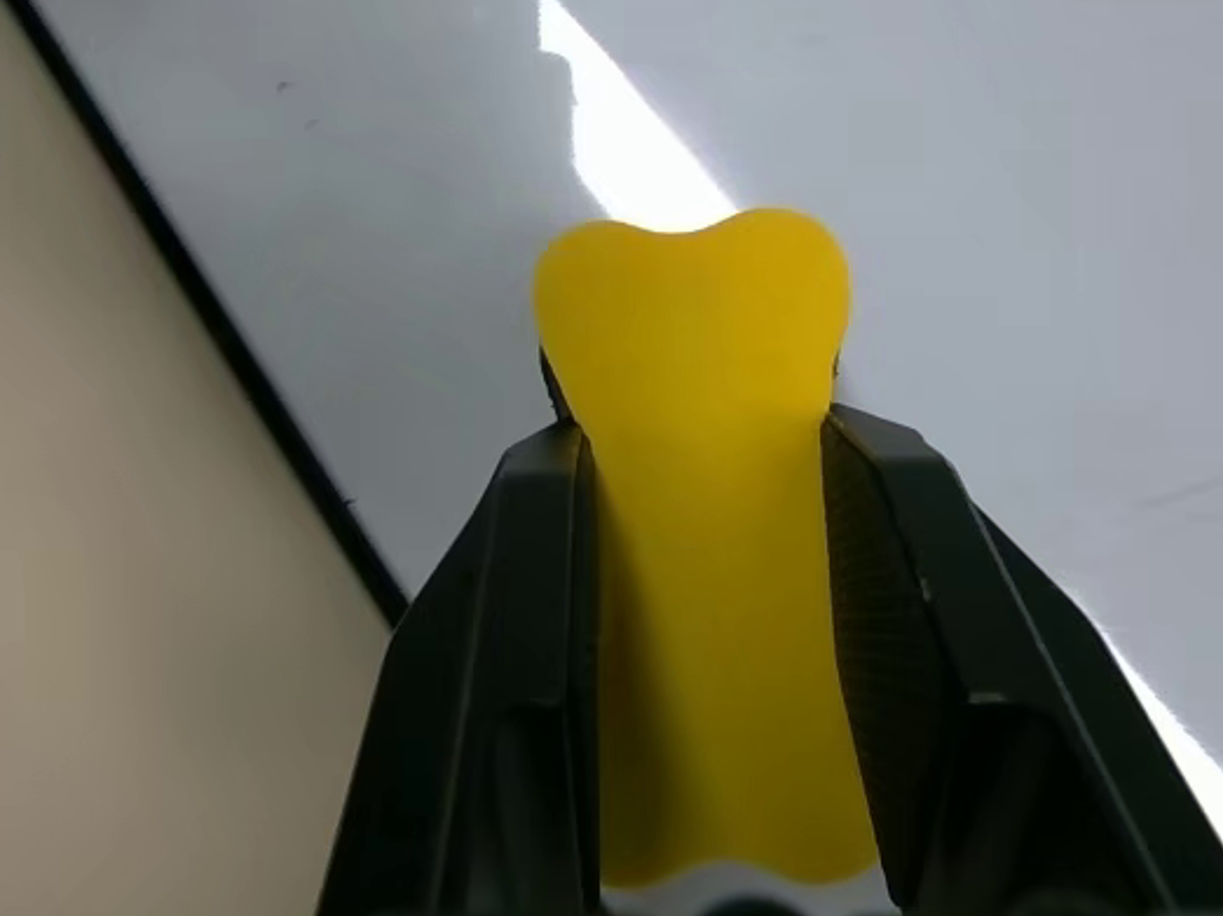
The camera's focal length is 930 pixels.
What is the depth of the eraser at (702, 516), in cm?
9.2
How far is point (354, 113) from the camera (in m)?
0.150
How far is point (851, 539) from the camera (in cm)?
8.3
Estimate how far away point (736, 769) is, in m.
0.087
